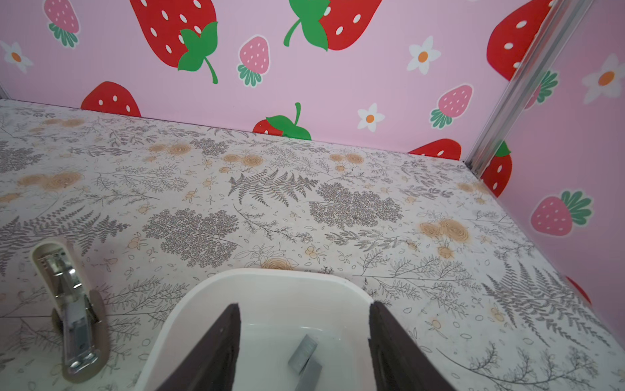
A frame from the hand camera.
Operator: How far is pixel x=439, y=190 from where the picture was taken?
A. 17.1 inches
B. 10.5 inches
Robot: A. 17.1 inches
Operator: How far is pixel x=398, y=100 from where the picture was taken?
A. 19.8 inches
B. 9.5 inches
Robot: A. 19.8 inches
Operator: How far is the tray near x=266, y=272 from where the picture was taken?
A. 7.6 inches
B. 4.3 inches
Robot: A. 7.6 inches
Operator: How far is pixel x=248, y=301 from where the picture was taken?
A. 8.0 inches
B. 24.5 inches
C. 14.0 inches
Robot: A. 8.0 inches
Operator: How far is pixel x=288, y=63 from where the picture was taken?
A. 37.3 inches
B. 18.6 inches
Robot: B. 18.6 inches
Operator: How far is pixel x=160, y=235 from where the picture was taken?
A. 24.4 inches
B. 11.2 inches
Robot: B. 11.2 inches
